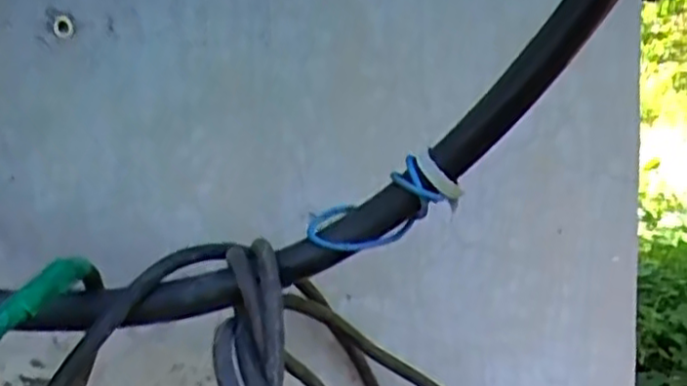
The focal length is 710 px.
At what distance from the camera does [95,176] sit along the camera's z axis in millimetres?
391

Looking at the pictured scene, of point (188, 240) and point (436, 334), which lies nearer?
point (188, 240)

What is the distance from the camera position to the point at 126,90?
391 millimetres

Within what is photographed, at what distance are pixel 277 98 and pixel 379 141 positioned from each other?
7.2 centimetres

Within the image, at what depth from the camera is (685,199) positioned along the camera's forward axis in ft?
4.755

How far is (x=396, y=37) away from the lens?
44.2cm

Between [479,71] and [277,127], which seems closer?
[277,127]

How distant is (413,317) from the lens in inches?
19.02

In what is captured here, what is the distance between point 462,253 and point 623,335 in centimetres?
14.8

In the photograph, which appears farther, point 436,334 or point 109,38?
point 436,334

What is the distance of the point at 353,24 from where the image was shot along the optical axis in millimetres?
433

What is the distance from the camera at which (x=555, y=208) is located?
49.3 centimetres

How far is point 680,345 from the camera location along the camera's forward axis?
4.991 feet

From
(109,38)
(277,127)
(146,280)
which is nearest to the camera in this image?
(146,280)

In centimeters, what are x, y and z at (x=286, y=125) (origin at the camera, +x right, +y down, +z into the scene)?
(-3.5, -4.1, 43.0)

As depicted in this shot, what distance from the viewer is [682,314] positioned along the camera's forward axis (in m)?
1.496

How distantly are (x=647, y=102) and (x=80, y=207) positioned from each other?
3.880 ft

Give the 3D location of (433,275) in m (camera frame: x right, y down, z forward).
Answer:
(0.061, 0.056, 0.479)

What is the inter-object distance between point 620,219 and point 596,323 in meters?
0.077

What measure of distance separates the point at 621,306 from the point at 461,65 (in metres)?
0.215

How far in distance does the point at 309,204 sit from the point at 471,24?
0.510 ft

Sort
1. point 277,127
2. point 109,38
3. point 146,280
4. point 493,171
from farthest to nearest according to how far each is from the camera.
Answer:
1. point 493,171
2. point 277,127
3. point 109,38
4. point 146,280

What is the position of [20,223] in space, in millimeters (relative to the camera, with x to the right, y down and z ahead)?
(-176, 17, 386)
